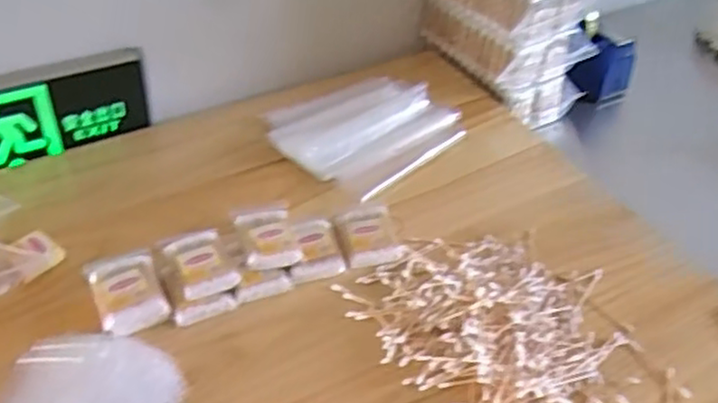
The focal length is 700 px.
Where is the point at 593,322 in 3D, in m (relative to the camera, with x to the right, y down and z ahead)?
(0.233, 0.120, 0.692)

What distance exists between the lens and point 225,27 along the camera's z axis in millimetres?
899

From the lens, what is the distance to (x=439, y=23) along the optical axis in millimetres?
1052

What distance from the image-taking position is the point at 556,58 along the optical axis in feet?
3.15

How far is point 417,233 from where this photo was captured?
30.67 inches

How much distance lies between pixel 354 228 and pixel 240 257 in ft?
0.42

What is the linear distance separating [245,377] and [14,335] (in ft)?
0.72

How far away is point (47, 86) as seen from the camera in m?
0.78

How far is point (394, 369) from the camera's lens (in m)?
0.64

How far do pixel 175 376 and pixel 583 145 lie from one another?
30.87 inches

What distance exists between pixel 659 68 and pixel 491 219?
0.70 m

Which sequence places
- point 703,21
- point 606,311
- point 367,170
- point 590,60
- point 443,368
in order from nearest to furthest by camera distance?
point 443,368
point 606,311
point 367,170
point 590,60
point 703,21

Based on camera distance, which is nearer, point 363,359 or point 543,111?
point 363,359

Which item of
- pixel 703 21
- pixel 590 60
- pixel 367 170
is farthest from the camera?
pixel 703 21

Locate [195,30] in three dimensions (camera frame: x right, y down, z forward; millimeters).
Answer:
(-205, -216, 876)

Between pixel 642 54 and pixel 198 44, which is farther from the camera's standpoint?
pixel 642 54

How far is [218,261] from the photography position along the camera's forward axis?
69.4 centimetres

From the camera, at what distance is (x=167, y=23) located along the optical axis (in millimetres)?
849

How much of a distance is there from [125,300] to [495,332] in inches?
13.51

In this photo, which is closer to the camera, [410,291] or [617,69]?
[410,291]

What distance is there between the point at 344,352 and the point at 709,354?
0.35 meters

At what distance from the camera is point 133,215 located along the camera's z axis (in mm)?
775

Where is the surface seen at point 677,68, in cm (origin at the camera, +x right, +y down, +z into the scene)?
(58.3, -24.4, 127.2)
